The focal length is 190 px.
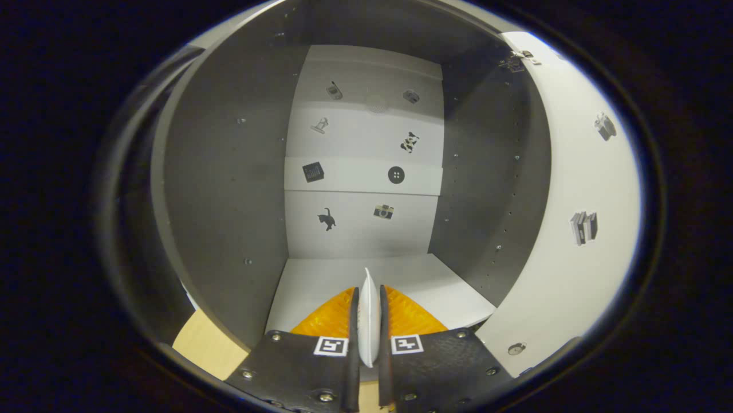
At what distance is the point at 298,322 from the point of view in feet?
0.625

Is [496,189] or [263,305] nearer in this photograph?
[263,305]

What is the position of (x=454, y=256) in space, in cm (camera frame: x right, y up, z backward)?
(18.1, -10.5, -37.1)

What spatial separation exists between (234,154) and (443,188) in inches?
16.54

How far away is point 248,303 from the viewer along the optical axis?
152 mm

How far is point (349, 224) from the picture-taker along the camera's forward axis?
1.319 feet

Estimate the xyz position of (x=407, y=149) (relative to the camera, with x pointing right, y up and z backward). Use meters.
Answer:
(0.083, 0.167, -0.396)

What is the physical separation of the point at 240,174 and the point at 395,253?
38.7 centimetres

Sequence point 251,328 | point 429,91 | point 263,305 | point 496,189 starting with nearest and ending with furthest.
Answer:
point 251,328 < point 263,305 < point 496,189 < point 429,91

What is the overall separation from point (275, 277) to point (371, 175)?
29.3cm

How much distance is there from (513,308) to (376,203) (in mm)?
352

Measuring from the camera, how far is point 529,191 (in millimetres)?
191

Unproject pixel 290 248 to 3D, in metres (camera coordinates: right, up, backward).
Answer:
(-0.177, -0.088, -0.382)

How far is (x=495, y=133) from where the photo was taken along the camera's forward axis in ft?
0.805

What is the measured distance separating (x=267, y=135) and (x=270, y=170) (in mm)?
62

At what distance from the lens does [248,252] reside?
179 millimetres

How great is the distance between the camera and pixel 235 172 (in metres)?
0.145

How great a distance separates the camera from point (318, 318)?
0.091 metres

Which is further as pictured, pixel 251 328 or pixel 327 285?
pixel 327 285

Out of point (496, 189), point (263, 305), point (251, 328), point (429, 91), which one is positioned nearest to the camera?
point (251, 328)

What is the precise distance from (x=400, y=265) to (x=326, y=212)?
0.204 m

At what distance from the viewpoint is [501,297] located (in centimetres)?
21.9

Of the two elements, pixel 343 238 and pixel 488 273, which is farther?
pixel 343 238
